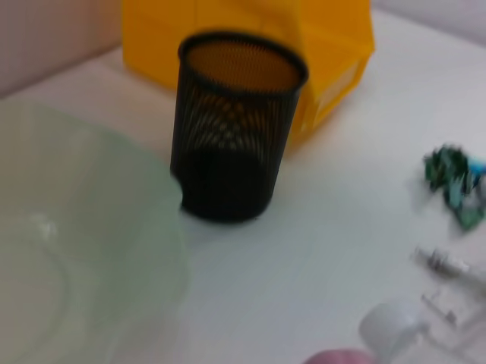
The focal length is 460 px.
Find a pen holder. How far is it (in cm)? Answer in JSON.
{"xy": [239, 136], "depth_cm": 28.7}
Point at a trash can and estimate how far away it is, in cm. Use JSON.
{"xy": [228, 174], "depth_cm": 30.4}
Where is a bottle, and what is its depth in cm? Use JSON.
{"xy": [391, 327], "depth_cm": 22.6}
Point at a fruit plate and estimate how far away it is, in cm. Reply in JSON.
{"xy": [83, 250], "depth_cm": 28.9}
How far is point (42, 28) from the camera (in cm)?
41.1
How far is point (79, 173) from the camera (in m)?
0.296
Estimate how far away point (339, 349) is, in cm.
26.6
